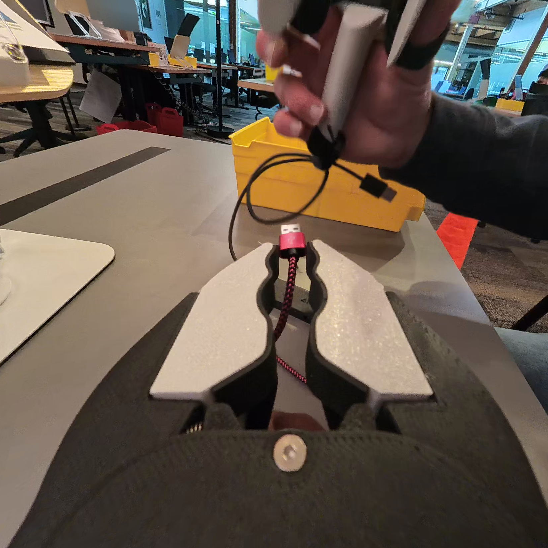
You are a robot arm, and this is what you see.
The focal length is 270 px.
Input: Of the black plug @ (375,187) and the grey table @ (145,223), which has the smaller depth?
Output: black plug
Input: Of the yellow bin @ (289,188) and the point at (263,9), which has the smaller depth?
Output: point at (263,9)
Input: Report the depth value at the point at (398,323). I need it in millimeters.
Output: 79
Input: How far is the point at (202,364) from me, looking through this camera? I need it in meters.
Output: 0.071
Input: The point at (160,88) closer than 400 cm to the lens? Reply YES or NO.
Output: YES.
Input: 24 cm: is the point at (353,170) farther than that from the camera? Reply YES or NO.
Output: YES.
